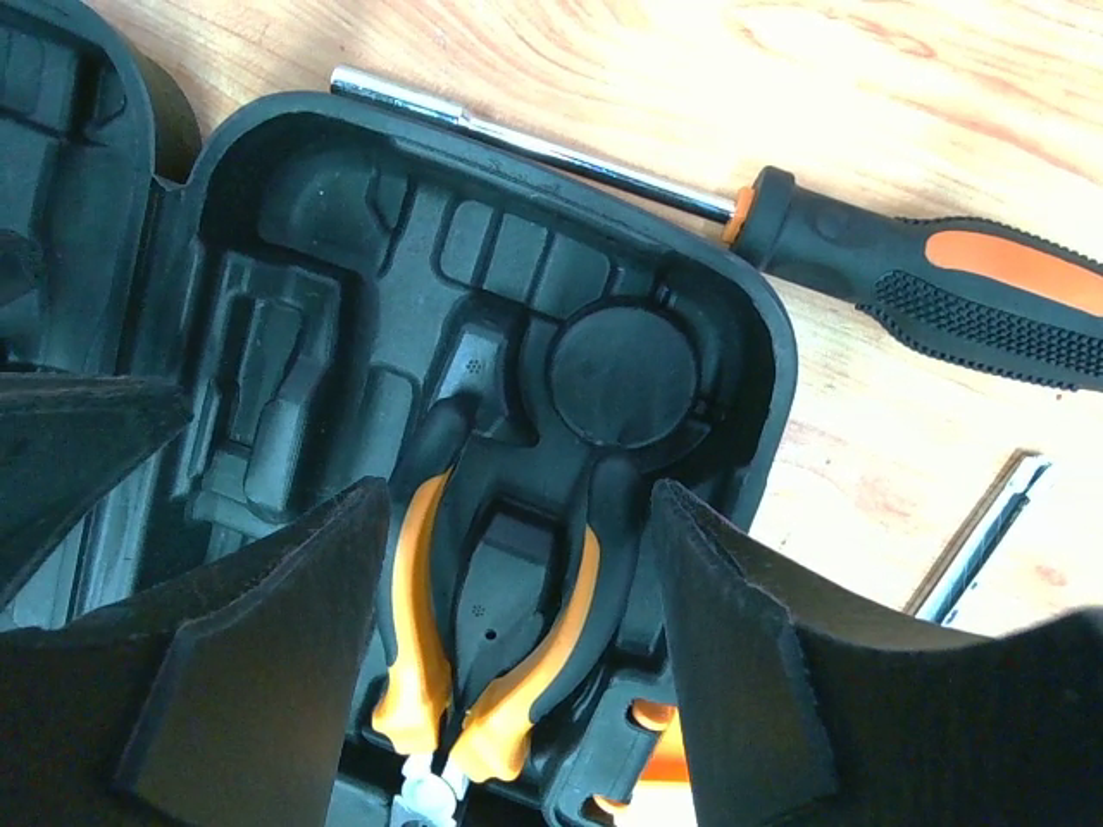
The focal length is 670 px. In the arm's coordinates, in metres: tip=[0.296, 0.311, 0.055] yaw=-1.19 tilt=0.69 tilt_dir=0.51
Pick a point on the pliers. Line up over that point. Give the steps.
Pliers: at (488, 750)
Going straight down, the gripper lands at: (532, 465)
Error right in the picture ≈ -0.007 m
Error up in the picture ≈ -0.067 m
Picture right, in the arm's axes = (cos(yaw), sin(yaw)) = (cos(-1.19), sin(-1.19)) = (0.372, -0.928)
Picture up, in the arm's axes = (-sin(yaw), cos(yaw)) = (0.928, 0.372)
Move = error right × picture right + error up × picture up = -0.007 × (0.372, -0.928) + (-0.067) × (0.928, 0.372) = (-0.065, -0.018) m
Goal = tip + move = (0.296, 0.311) + (-0.065, -0.018) = (0.231, 0.293) m
Distance to move = √((-0.065)² + (-0.018)²) = 0.067 m
Lined up to begin with (within 0.02 m)? 0.067 ≥ 0.02, so no
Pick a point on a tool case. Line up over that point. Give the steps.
Tool case: at (338, 267)
Going straight down, the gripper lands at: (532, 465)
Error right in the picture ≈ -0.050 m
Error up in the picture ≈ 0.051 m
Picture right, in the arm's axes = (cos(yaw), sin(yaw)) = (cos(-1.19), sin(-1.19)) = (0.372, -0.928)
Picture up, in the arm's axes = (-sin(yaw), cos(yaw)) = (0.928, 0.372)
Move = error right × picture right + error up × picture up = -0.050 × (0.372, -0.928) + 0.051 × (0.928, 0.372) = (0.029, 0.065) m
Goal = tip + move = (0.296, 0.311) + (0.029, 0.065) = (0.325, 0.376) m
Distance to move = √(0.029² + 0.065²) = 0.071 m
Lined up to begin with (within 0.02 m)? 0.071 ≥ 0.02, so no
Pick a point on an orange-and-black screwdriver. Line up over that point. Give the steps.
Orange-and-black screwdriver: at (978, 293)
Going straight down, the gripper lands at: (532, 465)
Error right in the picture ≈ 0.097 m
Error up in the picture ≈ 0.045 m
Picture right, in the arm's axes = (cos(yaw), sin(yaw)) = (cos(-1.19), sin(-1.19)) = (0.372, -0.928)
Picture up, in the arm's axes = (-sin(yaw), cos(yaw)) = (0.928, 0.372)
Move = error right × picture right + error up × picture up = 0.097 × (0.372, -0.928) + 0.045 × (0.928, 0.372) = (0.078, -0.073) m
Goal = tip + move = (0.296, 0.311) + (0.078, -0.073) = (0.374, 0.238) m
Distance to move = √(0.078² + (-0.073)²) = 0.107 m
Lined up to begin with (within 0.02 m)? 0.107 ≥ 0.02, so no
